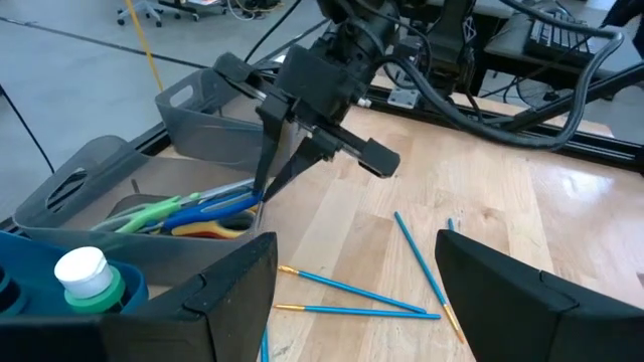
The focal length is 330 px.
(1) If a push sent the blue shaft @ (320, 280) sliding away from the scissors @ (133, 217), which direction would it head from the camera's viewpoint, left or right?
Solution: right
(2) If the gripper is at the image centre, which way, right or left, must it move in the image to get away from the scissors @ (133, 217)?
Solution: right
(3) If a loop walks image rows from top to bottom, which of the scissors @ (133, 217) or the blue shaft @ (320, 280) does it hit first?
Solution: the scissors
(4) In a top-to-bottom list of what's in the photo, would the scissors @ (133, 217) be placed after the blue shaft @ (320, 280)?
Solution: no
